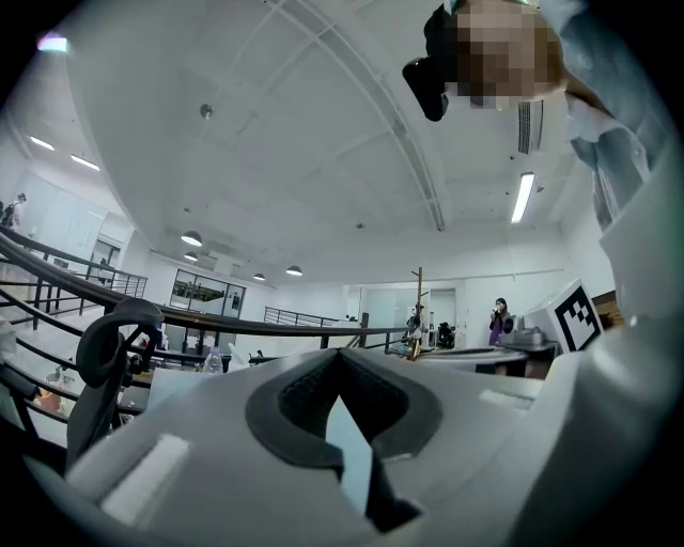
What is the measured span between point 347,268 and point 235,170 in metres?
4.00

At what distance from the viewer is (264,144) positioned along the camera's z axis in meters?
2.24

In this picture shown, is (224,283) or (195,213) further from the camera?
(224,283)

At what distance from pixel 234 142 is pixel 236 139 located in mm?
95

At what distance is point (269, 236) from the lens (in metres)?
5.33

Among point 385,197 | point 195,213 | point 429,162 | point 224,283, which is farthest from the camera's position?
point 224,283

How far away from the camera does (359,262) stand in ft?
16.18

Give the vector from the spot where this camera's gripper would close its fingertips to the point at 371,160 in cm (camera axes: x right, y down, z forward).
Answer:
(55.5, -195.5, 233.9)

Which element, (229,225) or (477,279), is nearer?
(477,279)

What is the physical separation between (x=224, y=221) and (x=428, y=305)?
7332 millimetres

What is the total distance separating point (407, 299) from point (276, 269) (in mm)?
5571

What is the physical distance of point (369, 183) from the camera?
296.0 cm

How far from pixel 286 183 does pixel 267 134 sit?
1.18 meters

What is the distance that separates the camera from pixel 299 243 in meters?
5.74

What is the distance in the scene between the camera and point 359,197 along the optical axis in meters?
3.38

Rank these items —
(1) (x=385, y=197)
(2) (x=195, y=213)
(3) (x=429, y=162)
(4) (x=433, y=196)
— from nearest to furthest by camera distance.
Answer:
1. (3) (x=429, y=162)
2. (4) (x=433, y=196)
3. (1) (x=385, y=197)
4. (2) (x=195, y=213)

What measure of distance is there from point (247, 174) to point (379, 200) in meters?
2.96

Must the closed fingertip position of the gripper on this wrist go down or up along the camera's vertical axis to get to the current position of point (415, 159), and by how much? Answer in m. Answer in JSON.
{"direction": "up", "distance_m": 1.798}

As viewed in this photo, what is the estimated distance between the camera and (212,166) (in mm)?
2517

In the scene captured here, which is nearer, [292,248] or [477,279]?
[477,279]

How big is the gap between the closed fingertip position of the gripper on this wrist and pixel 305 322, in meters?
5.97

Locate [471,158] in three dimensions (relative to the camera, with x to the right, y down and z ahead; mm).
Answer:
(2151, -1812, 1845)

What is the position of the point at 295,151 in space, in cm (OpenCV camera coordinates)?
(-75.8, -209.0, 239.4)

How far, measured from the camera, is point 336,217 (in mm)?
4243

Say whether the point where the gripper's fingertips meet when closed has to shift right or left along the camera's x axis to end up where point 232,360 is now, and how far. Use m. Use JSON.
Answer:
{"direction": "left", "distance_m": 0.424}

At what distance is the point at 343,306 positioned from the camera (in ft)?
17.30

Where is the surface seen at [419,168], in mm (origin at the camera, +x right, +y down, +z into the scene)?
(1327, -1686, 2232)
